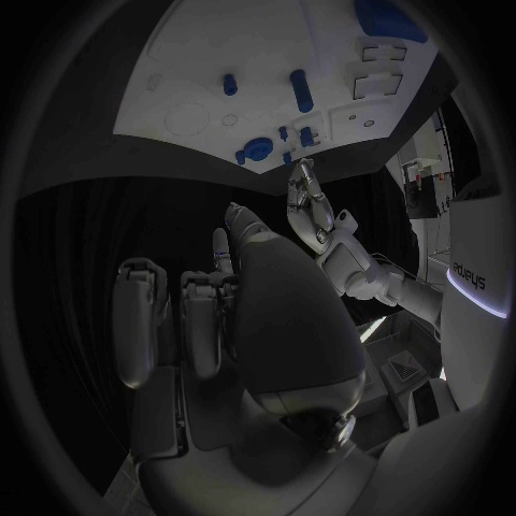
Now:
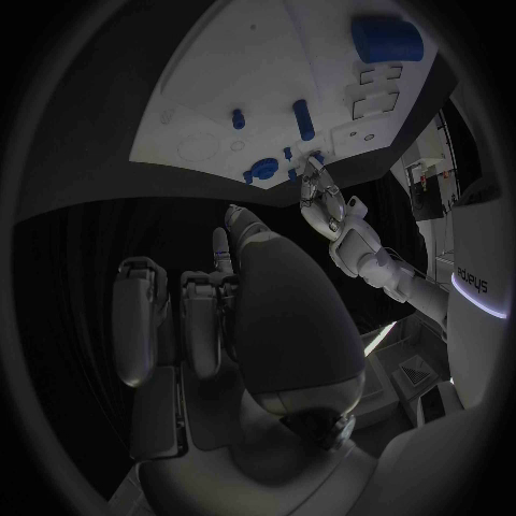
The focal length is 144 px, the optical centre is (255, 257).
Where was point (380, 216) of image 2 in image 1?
[373, 210]
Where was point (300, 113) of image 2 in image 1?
[298, 85]
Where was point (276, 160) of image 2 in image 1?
[271, 140]
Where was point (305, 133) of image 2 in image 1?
[303, 104]
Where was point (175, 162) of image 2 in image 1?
[162, 136]
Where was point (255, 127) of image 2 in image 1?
[249, 98]
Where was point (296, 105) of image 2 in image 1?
[293, 76]
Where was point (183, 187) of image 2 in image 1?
[171, 166]
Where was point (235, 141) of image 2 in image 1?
[227, 114]
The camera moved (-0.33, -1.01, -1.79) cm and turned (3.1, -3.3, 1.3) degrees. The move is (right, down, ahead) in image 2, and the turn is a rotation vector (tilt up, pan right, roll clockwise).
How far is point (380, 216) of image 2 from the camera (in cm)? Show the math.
In image 1: (373, 210)
Lens distortion: too large to triangulate
Estimated depth ≈ 105.0 cm
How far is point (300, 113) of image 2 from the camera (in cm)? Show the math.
In image 1: (298, 85)
Lens distortion: too large to triangulate
Estimated depth ≈ 12.5 cm
